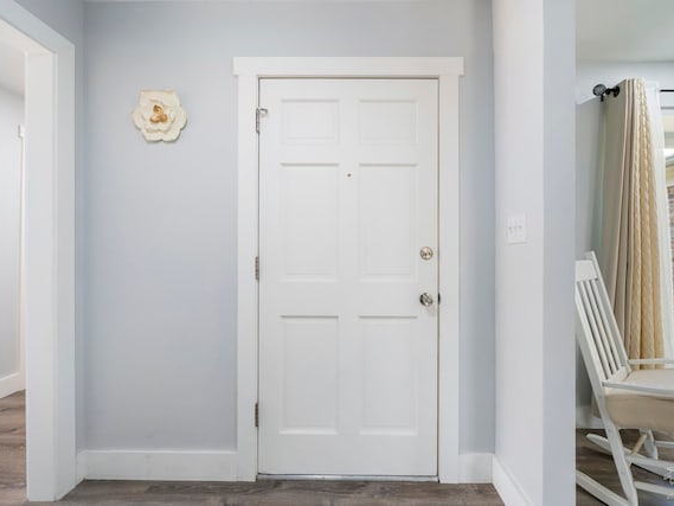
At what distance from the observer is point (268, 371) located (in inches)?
87.2

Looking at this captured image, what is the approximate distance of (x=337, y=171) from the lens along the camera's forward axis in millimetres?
2208

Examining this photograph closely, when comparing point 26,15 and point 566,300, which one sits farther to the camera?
point 26,15

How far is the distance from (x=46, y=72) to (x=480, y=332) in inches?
91.0

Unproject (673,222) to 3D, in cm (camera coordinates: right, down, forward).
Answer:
(229, -21, 299)

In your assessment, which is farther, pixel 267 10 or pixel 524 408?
pixel 267 10

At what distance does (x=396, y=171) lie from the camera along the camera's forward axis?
2192 mm

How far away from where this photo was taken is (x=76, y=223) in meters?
2.21

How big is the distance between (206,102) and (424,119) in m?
1.06

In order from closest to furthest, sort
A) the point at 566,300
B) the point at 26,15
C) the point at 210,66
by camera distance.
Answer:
the point at 566,300 < the point at 26,15 < the point at 210,66

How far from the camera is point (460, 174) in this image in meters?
2.16

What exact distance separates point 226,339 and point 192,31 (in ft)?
4.94

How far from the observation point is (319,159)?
2.21 meters

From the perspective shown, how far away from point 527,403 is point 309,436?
1.04m

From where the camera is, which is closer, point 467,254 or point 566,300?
point 566,300

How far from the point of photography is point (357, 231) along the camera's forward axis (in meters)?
2.20

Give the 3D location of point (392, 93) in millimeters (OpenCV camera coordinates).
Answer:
(272, -779, 2189)

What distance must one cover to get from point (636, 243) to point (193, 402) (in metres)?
2.60

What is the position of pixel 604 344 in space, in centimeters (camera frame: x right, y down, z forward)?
(129, 44, 212)

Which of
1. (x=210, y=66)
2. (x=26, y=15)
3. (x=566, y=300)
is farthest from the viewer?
(x=210, y=66)

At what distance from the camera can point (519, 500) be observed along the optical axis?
179cm

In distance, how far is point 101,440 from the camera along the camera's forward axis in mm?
2248

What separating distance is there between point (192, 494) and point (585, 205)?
2748mm
